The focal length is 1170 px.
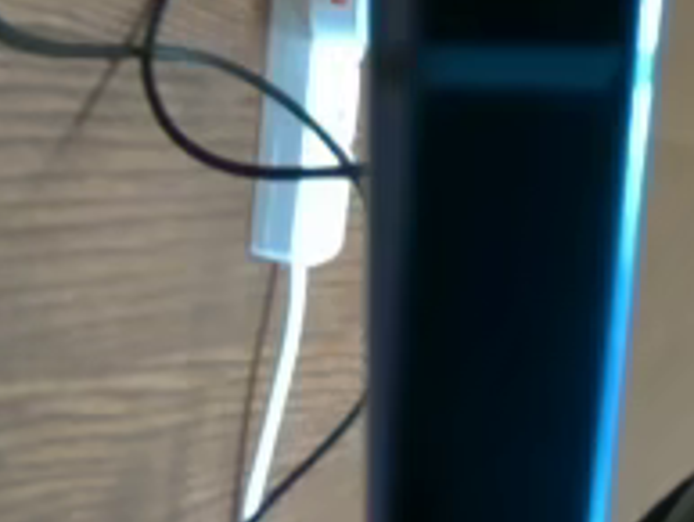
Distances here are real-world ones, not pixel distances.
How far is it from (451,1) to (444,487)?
2.0cm

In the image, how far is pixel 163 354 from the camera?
1.622ft

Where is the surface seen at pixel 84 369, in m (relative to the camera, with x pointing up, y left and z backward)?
(-0.041, 0.097, -0.443)

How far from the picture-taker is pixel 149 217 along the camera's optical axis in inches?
18.53

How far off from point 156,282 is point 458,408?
1.444ft

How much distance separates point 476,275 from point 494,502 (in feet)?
0.033

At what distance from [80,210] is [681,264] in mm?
597

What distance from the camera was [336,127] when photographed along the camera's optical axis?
558 mm

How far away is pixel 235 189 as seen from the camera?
0.532 m

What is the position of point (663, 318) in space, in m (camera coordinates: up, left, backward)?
(-0.046, -0.251, -0.911)

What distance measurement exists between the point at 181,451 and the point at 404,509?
48.2 centimetres

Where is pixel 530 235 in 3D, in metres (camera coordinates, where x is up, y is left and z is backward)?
(0.001, -0.007, -0.045)

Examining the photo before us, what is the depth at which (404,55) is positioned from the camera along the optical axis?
4.4 cm

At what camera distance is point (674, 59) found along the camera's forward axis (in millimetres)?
906

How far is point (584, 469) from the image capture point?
4.8 cm

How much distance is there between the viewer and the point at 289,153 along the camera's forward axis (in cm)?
54.0

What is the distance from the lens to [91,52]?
420 millimetres
